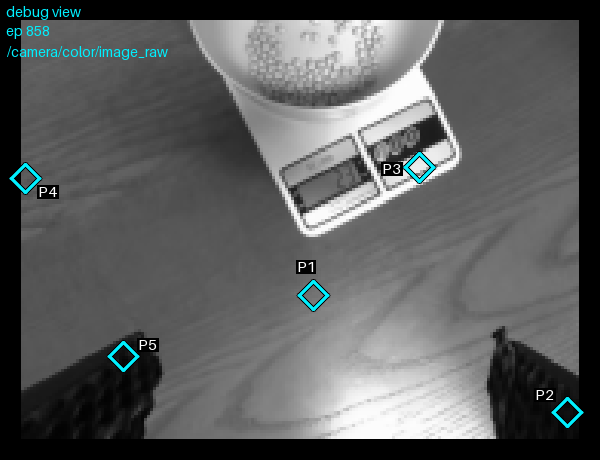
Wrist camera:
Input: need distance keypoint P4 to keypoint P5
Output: about 33.1 cm
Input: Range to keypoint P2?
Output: about 6.9 cm
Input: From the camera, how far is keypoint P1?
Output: about 32.0 cm
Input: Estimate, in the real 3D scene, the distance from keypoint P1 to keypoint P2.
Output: about 25.5 cm
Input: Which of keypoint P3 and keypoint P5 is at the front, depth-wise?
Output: keypoint P5
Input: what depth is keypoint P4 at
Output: about 34.5 cm
